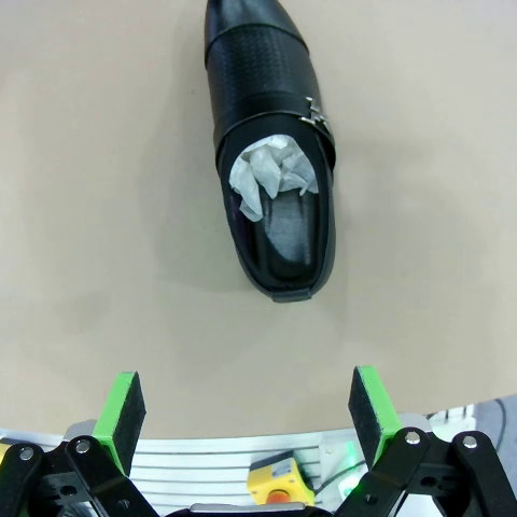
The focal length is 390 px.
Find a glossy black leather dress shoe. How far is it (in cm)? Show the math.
Pixel: (261, 75)
Opposite edges: (216, 154), (333, 141)
Size in the image = √((333 − 216)² + (154 − 141)²) = 118 px
Real size ≈ 7.8 cm
Distance = focal length × real size / size in the image = 390 × 7.8 / 118 = 25.8 cm
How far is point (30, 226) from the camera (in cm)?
36.4
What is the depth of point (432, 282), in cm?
33.1
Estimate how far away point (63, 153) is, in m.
0.345
